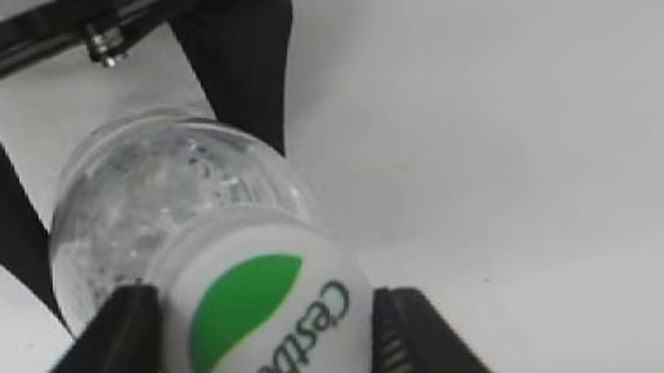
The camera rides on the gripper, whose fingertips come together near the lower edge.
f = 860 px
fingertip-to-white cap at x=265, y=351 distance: 0.5 in.
